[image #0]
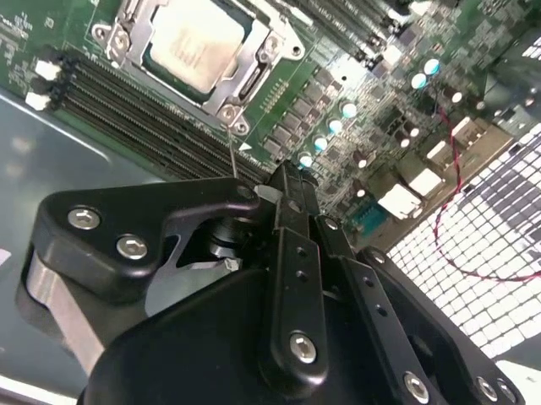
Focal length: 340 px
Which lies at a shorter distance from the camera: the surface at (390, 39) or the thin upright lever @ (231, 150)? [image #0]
the surface at (390, 39)
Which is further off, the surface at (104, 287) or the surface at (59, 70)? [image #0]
the surface at (59, 70)
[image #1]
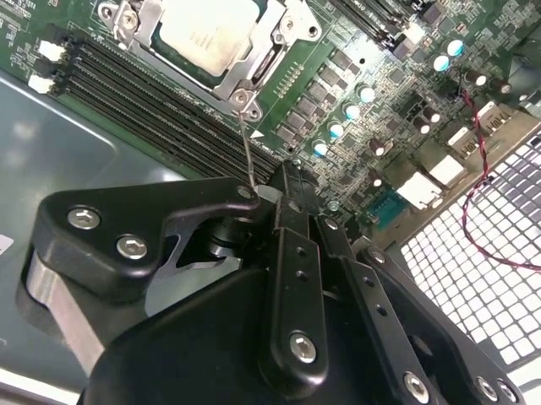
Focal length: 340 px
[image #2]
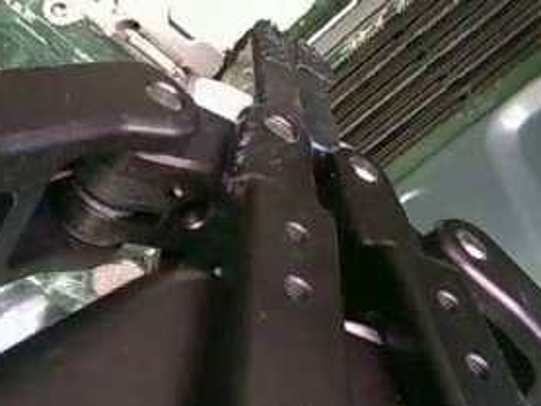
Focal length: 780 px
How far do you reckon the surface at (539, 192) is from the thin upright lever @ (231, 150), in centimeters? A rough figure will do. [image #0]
approx. 16 centimetres
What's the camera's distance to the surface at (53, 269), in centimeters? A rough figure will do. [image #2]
approx. 10 centimetres
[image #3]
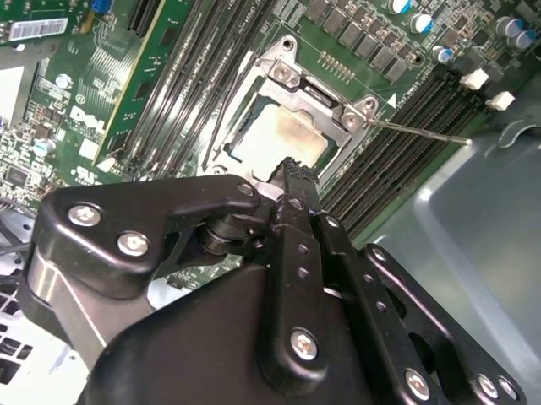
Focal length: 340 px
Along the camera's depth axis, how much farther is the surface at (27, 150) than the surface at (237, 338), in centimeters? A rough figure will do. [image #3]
approx. 14 centimetres
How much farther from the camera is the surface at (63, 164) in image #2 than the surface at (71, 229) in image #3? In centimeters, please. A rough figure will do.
3 centimetres
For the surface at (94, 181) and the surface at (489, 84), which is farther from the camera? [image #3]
the surface at (94, 181)
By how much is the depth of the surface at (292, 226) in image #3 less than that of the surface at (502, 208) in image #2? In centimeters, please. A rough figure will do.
12 centimetres
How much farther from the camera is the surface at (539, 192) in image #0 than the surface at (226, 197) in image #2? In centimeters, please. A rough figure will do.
5 centimetres
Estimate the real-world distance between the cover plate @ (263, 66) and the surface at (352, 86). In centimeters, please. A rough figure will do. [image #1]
approx. 5 centimetres
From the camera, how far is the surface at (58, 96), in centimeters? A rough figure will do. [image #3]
approx. 19 centimetres
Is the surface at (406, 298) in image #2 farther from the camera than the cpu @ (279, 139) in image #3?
no
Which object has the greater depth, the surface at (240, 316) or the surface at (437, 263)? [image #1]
the surface at (437, 263)
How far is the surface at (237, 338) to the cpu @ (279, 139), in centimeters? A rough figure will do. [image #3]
approx. 14 centimetres
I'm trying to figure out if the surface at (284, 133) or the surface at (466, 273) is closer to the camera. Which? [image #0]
the surface at (466, 273)
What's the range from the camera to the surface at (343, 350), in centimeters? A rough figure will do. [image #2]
approx. 8 centimetres
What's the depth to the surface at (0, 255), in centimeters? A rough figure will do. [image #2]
approx. 9 centimetres
